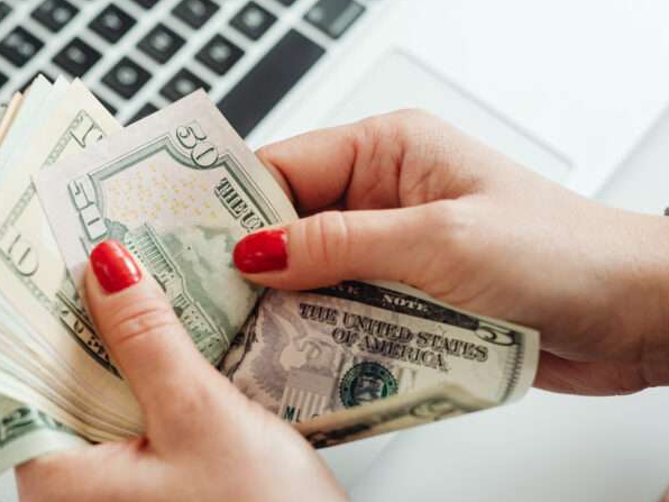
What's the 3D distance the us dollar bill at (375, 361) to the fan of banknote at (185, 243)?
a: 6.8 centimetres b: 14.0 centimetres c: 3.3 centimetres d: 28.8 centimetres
a
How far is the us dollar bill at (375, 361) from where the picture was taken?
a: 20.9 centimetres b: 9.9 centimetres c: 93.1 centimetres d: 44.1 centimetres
d
